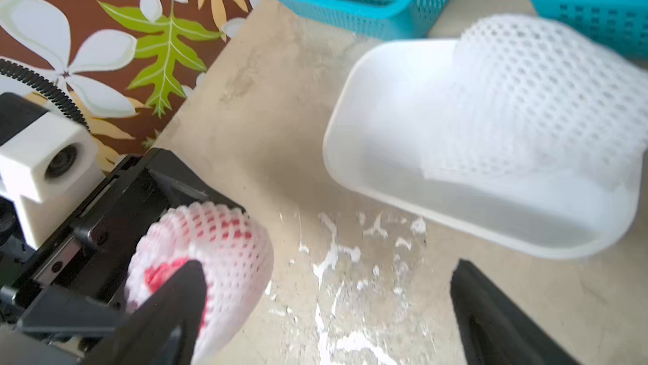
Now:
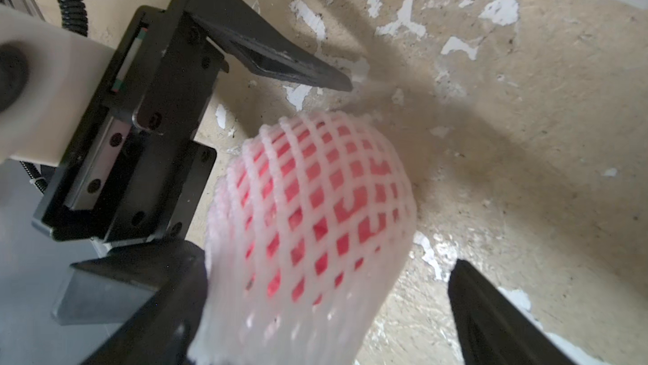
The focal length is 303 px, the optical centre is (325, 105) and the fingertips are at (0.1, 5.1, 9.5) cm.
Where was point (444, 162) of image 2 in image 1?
[401, 309]
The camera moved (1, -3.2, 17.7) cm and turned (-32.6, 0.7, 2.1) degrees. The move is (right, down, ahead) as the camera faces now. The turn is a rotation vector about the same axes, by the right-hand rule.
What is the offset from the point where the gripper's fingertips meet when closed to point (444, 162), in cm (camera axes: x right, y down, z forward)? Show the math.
Match in image 1: (401, 309)
Lens distortion: small
Without the rotation = (401, 309) rotated by (32.6, -0.7, -2.1) degrees = (388, 110)
Disparity in x = 388 - 444 = -56 px
Pixels from centre = 388 - 325 = 63 px
Depth = (focal length * move right - pixels from centre * move ahead) / disparity = (303 * 1 - 63 * 17.7) / (-56) = (303 - 1115.1) / (-56) = -812.1 / (-56) = 14.5 cm
Right of the camera ≈ 5.8 cm
Down from the camera ≈ 2.6 cm
From the fingertips = (right, down, depth) - fingertips = (5.8, 2.6, 14.5) - (0.1, 5.1, 9.5) = (5.7, -2.5, 5.0) cm
Between the fingers? no
